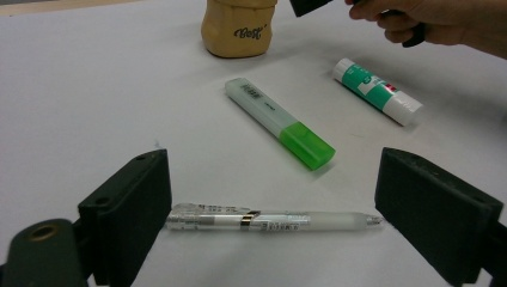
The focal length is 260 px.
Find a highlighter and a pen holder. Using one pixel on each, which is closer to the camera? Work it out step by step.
Highlighter: at (301, 141), depth ≈ 20.2 cm
Pen holder: at (237, 34), depth ≈ 28.0 cm
Comparison: 20.2 < 28.0
Closer to the camera: highlighter
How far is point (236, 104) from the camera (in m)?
0.25
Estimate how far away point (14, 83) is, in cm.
22.3
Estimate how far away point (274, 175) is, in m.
0.19
